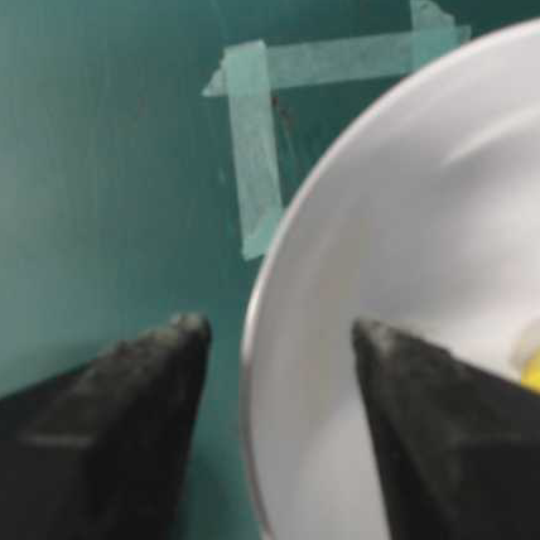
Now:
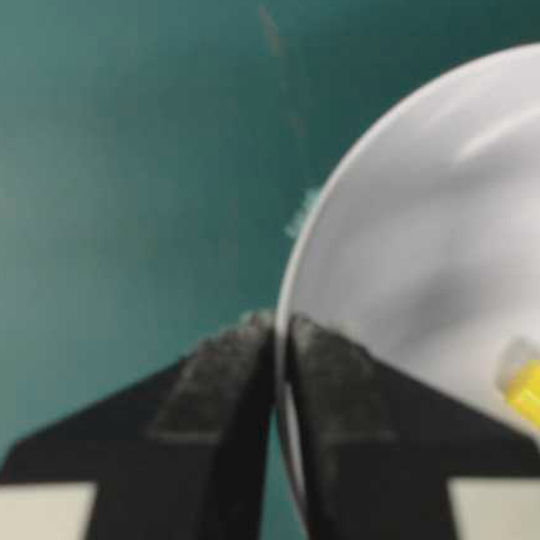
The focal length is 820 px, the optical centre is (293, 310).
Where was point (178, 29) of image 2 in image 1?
out of view
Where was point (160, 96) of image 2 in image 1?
out of view
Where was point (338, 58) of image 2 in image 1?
out of view
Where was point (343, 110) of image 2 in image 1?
out of view
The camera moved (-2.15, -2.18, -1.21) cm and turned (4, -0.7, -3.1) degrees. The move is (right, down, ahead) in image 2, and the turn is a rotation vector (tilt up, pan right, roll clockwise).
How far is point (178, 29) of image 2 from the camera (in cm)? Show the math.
Same point in image 1: out of view, so can't triangulate
Estimated depth ≈ 24.4 cm
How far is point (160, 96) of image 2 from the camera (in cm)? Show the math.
Same point in image 1: out of view, so can't triangulate
Estimated depth ≈ 24.3 cm
